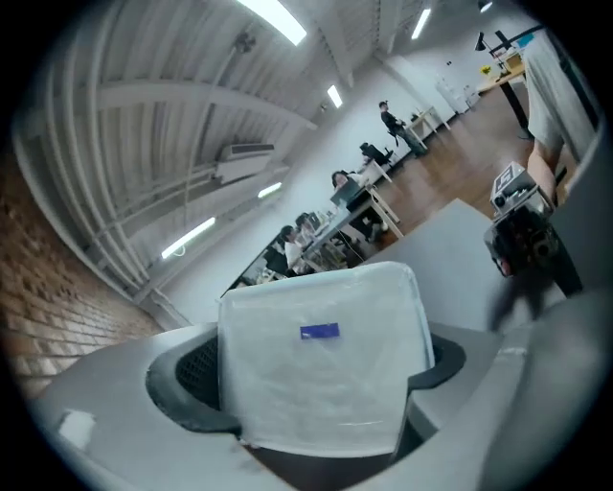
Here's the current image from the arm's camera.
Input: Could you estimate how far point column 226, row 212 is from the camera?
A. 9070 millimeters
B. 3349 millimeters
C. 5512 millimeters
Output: B
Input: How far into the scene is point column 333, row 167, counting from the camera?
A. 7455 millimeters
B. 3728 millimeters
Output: B
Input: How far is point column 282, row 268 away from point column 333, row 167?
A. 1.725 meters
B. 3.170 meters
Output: B
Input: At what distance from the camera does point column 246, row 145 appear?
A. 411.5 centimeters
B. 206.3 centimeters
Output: B
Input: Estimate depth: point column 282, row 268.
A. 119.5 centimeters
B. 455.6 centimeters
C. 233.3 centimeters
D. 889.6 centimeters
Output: C
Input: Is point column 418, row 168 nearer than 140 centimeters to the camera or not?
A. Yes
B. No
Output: B
